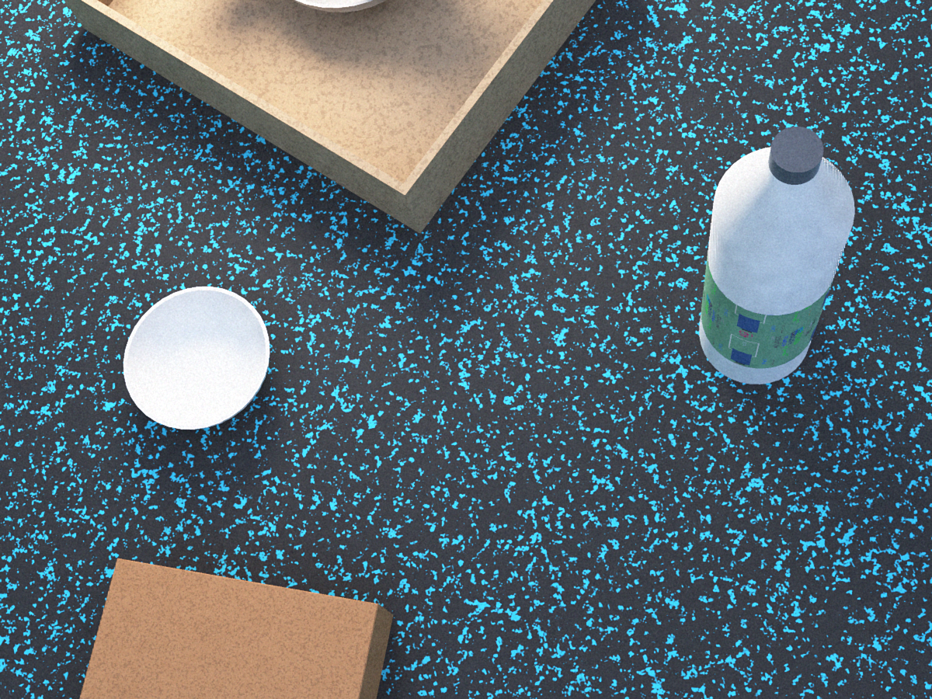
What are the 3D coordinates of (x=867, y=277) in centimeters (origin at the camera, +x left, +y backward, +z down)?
(-32.4, -104.6, -5.8)

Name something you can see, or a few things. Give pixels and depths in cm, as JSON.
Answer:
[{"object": "bottle", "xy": [773, 256], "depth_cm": 80.6}]

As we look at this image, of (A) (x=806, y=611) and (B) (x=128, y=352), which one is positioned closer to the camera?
(A) (x=806, y=611)

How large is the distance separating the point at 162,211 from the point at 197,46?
0.167 m

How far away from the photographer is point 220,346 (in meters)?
1.096

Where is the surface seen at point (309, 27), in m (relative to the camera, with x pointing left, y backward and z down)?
(0.144, -1.191, -0.296)

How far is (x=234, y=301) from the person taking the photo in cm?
108.2

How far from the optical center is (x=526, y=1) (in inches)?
46.08

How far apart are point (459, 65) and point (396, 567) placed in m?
0.450

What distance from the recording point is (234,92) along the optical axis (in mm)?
1094

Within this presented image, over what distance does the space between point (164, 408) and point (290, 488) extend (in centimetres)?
12.7

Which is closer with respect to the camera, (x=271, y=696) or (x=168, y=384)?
(x=271, y=696)

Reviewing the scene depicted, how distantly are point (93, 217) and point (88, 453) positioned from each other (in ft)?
0.718

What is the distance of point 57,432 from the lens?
3.588 feet

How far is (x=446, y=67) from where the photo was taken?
1.158 meters

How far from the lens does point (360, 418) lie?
106.3 cm

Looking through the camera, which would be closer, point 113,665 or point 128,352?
point 113,665

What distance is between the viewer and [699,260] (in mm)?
1070
